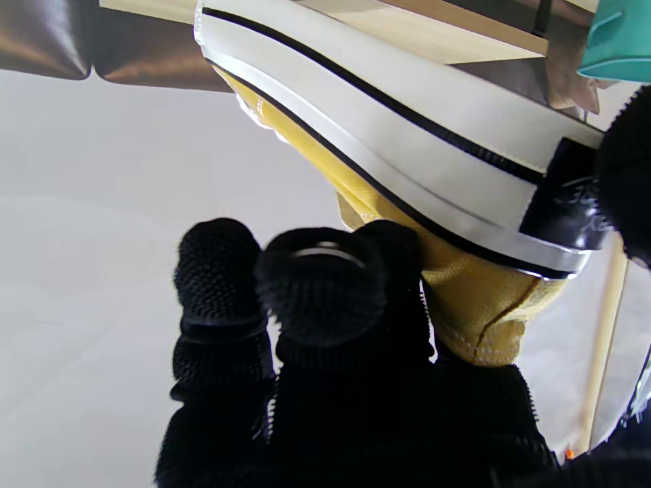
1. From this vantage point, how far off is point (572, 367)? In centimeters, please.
80.1 cm.
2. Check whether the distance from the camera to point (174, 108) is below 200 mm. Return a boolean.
False
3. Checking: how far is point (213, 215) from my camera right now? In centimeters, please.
Roughly 44.1 cm from the viewpoint.
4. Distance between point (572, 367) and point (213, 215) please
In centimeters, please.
roughly 85.2 cm
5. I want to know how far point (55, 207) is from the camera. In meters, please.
It's about 0.383 m away.
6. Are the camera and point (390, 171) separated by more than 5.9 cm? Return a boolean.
True
